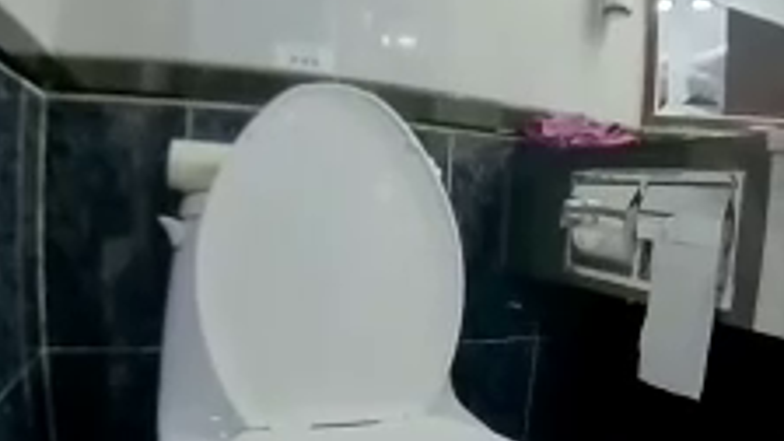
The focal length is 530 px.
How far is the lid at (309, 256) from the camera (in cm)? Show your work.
Actual span ~ 34.2 cm
Edge pixels: (202, 265), (456, 244)
Apparent span = sqrt((456 - 202)**2 + (265 - 244)**2) = 255 px
Depth = focal length * actual span / apparent span = 530 * 34.2 / 255 = 71.1 cm
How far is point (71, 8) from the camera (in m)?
0.704
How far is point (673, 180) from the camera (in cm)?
64.8
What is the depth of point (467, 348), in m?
1.044
